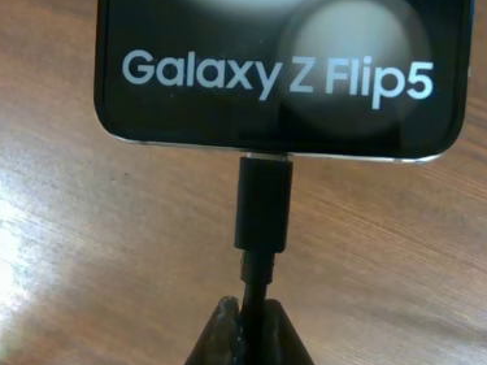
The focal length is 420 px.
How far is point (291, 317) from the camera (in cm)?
31.2
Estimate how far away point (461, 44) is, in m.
0.075
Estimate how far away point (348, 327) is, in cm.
30.6
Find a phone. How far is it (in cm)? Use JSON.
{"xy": [283, 35], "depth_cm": 7.9}
